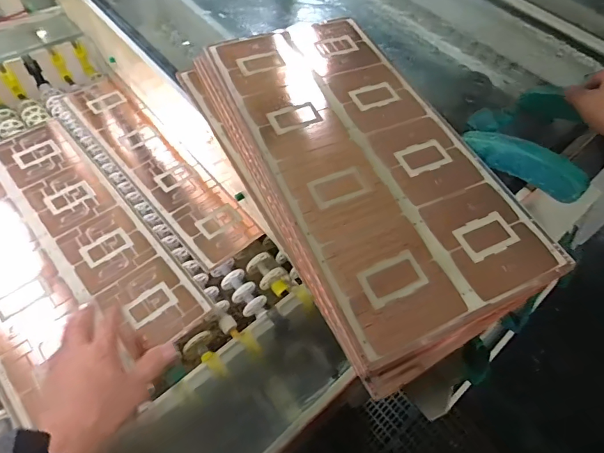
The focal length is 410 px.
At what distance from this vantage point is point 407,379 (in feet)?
1.198

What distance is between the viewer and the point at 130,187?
71.5 centimetres

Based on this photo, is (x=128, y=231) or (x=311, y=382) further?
(x=128, y=231)

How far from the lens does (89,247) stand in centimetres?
63.4

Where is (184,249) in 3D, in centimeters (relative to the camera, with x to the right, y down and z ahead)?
(-17.8, 3.4, 65.0)

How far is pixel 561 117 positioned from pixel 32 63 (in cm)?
95.1

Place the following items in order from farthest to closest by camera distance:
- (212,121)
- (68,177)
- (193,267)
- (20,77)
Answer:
(20,77), (68,177), (193,267), (212,121)

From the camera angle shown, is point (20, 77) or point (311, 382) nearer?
point (311, 382)

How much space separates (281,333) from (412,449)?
1099 millimetres

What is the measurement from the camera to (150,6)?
86.7cm

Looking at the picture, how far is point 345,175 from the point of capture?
1.524 ft

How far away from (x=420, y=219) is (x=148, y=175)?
1.605 ft

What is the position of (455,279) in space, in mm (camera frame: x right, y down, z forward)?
(153, 52, 398)

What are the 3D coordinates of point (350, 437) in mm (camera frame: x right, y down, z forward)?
(163, 690, 1384)

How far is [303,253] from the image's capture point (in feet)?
1.386

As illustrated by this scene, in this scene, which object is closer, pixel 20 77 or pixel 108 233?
pixel 108 233

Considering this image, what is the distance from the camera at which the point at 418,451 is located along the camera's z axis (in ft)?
4.503

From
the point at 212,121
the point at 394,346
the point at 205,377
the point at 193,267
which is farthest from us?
the point at 193,267

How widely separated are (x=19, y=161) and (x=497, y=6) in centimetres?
90.0

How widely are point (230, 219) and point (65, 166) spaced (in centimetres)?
30.4

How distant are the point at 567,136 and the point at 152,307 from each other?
632 mm

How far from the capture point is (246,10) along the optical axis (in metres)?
0.747

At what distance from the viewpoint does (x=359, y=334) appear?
36.9cm
